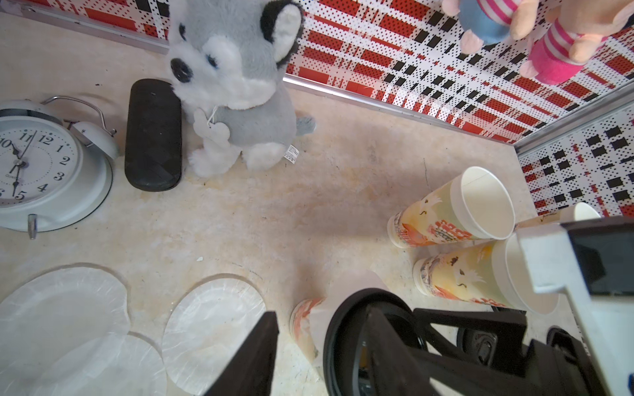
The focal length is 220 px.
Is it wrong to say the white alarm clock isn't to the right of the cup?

No.

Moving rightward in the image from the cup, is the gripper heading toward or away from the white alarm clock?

Away from.

